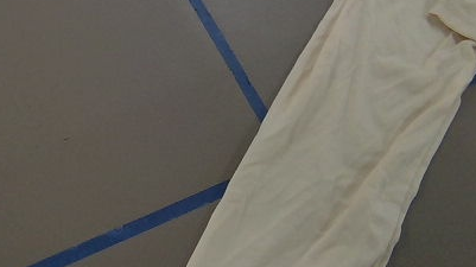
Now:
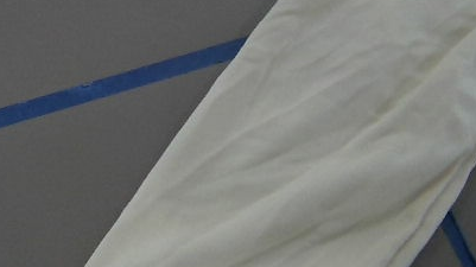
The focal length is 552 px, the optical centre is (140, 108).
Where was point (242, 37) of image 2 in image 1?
[224, 181]
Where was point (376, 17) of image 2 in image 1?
[313, 159]
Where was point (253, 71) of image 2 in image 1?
[235, 209]
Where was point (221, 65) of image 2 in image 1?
[212, 205]
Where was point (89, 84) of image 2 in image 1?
[120, 228]
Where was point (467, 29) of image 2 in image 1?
[372, 163]
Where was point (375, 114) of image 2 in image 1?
[320, 232]
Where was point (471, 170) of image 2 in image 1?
[385, 266]
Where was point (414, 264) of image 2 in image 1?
out of view
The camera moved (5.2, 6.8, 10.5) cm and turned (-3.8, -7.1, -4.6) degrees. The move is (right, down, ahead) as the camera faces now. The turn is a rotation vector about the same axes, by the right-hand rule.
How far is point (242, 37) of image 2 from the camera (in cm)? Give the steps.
In image 1: (224, 181)
Lens distortion: small
Without the rotation = (224, 181) rotated by (3.8, 7.1, 4.6) degrees = (290, 155)
Shift in y = 155 - 37 = 118 px
Pixels from centre = 155 - 108 = 47 px
Depth = (focal length * move down - pixels from centre * move ahead) / shift = (552 * 6.8 - 47 * 10.5) / 118 = (3753.6 - 493.5) / 118 = 3260.1 / 118 = 27.6 cm
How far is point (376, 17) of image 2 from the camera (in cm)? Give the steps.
In image 1: (313, 159)
Lens distortion: small
Without the rotation = (313, 159) rotated by (3.8, 7.1, 4.6) degrees = (387, 141)
Shift in y = 141 - 17 = 124 px
Pixels from centre = 141 - 108 = 33 px
Depth = (focal length * move down - pixels from centre * move ahead) / shift = (552 * 6.8 - 33 * 10.5) / 124 = (3753.6 - 346.5) / 124 = 3407.1 / 124 = 27.5 cm
